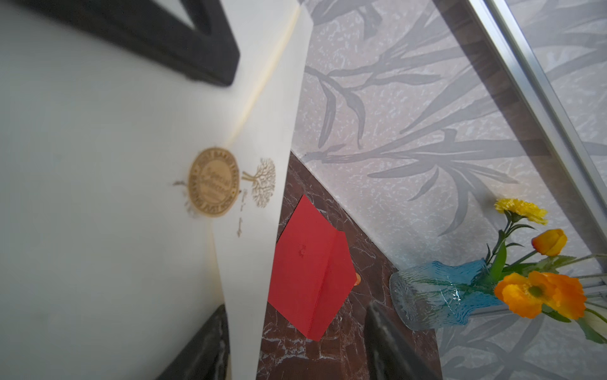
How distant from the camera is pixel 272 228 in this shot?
114 mm

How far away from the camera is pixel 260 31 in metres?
0.101

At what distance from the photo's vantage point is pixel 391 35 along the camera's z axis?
0.383 metres

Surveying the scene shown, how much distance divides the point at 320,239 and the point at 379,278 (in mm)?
199

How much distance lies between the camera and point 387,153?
0.491 meters

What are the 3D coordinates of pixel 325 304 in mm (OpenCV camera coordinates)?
(47, 173, 350)

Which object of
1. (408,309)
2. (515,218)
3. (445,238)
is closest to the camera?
(515,218)

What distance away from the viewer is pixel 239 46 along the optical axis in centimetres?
8.9

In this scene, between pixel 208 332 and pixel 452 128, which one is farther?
pixel 452 128

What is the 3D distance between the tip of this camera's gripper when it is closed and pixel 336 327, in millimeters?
315

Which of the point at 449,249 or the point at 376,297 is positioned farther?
the point at 449,249

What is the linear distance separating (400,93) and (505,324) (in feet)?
2.031

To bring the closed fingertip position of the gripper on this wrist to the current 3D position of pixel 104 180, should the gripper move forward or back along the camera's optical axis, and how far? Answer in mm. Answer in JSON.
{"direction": "back", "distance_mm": 39}

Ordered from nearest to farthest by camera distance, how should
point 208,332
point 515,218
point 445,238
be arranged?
point 208,332
point 515,218
point 445,238

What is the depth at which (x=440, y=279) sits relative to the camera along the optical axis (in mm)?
471

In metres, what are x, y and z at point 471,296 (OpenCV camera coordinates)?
(0.351, 0.196, 0.426)

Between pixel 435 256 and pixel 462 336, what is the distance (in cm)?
22.7

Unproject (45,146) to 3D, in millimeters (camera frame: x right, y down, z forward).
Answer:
(-56, -10, 48)

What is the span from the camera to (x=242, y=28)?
9.1cm

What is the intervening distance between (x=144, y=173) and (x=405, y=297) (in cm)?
60.0

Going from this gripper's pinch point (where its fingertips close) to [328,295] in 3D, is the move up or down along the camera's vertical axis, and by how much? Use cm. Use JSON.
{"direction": "down", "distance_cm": 11.4}

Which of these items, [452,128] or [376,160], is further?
[376,160]

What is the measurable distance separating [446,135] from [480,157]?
0.268 feet

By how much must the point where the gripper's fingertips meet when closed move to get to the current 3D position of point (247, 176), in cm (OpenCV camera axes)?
(-2.3, -5.7, 0.4)

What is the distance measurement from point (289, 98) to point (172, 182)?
82mm

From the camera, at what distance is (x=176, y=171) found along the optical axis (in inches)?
2.77

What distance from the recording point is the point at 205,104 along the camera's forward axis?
0.250 ft
